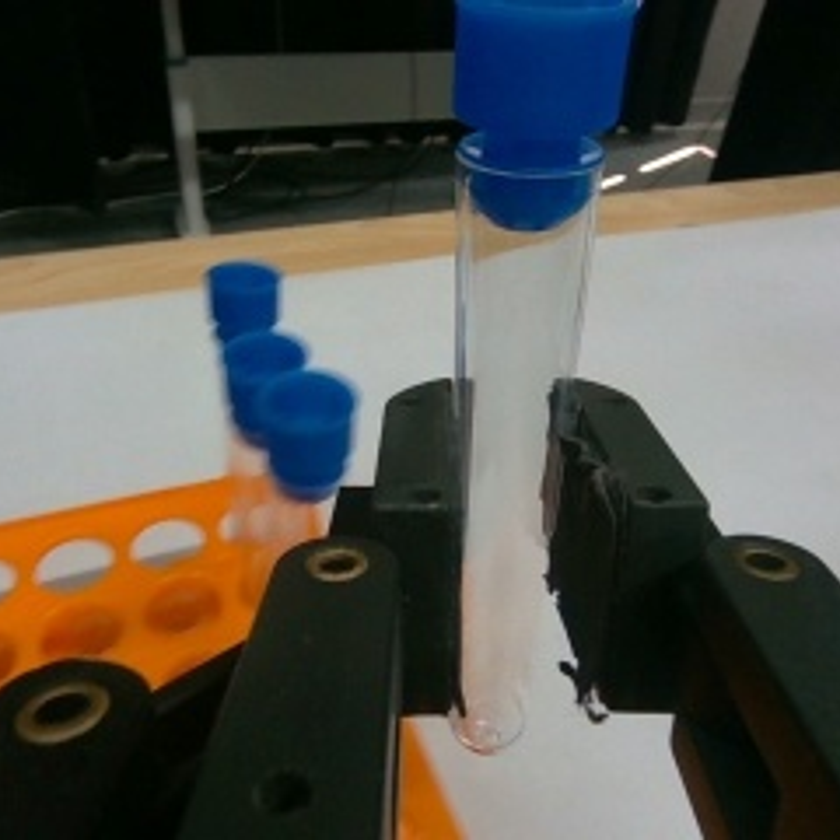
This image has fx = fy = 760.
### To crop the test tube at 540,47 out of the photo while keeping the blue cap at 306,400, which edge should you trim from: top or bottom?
top

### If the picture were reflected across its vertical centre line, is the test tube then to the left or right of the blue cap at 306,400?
left

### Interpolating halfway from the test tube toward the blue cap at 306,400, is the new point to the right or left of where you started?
left

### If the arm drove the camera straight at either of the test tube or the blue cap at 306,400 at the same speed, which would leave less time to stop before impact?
the test tube

